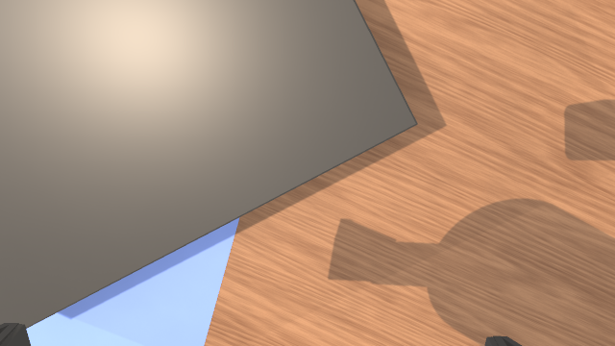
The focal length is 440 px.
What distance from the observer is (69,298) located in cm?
23.1

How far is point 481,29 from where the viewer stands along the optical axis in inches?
8.94

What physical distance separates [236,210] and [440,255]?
0.120 m

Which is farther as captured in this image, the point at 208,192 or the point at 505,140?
the point at 505,140

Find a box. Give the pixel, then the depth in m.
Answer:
[167, 128], 0.208 m

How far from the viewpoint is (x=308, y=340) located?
0.272 metres

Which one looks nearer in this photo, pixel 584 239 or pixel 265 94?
pixel 265 94

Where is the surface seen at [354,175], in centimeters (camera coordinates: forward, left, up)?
(24.8, -2.6, -0.1)

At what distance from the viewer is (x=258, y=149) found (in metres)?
0.206

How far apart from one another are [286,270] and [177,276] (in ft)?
0.221

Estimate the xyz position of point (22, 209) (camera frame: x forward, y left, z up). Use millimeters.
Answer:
(222, 142, -18)

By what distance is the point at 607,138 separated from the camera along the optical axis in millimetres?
233

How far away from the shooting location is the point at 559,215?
243 mm

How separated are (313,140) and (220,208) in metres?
0.056

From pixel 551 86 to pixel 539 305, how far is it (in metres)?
0.123

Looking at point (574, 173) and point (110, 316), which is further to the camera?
point (110, 316)

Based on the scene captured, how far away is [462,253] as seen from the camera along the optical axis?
25.2 cm

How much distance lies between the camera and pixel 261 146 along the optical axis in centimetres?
20.6
